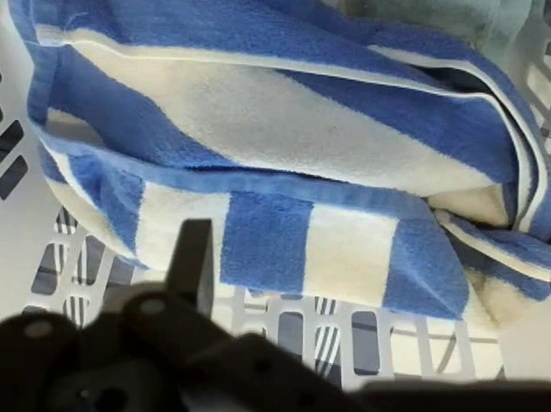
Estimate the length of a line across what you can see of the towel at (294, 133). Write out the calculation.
True size ≈ 39.4 cm
Endpoints: (28, 92), (548, 172)
Size in pixels = √((548 - 28)² + (172 - 92)²) = 526 px
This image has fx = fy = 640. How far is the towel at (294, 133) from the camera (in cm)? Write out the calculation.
Distance = focal length × true size / size in pixels = 640 × 39.4 / 526 = 47.9 cm
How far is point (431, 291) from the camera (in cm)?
49.1
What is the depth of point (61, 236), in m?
0.61
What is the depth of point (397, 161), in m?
0.45
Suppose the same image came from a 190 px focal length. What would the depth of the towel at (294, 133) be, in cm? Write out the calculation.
Distance = focal length × true size / size in pixels = 190 × 39.4 / 526 = 14.2 cm
